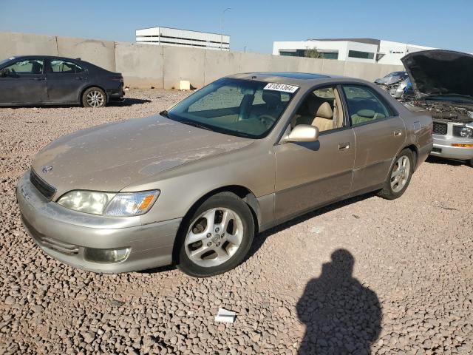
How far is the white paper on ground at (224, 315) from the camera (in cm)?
260.2
